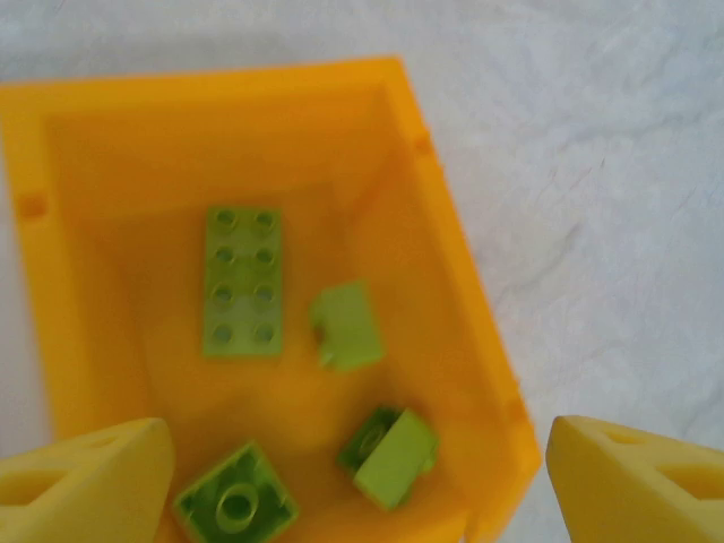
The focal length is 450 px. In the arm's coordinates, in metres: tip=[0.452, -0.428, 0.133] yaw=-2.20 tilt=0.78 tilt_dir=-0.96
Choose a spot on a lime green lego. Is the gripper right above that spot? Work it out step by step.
Lime green lego: at (242, 282)
Where the gripper would land: (284, 420)
Error right in the image ≈ -0.020 m
Error up in the image ≈ 0.055 m
Image right, in the arm's axes = (cos(yaw), sin(yaw)) = (cos(-2.20), sin(-2.20)) = (-0.589, -0.808)
Image up, in the arm's axes = (-sin(yaw), cos(yaw)) = (0.808, -0.589)
Move = error right × image right + error up × image up = -0.020 × (-0.589, -0.808) + 0.055 × (0.808, -0.589) = (0.056, -0.016) m
Target = tip + move = (0.452, -0.428) + (0.056, -0.016) = (0.508, -0.444) m
Length of the move = √(0.056² + (-0.016)²) = 0.058 m
Lined up (within 0.02 m)? 0.058 ≥ 0.02, so no
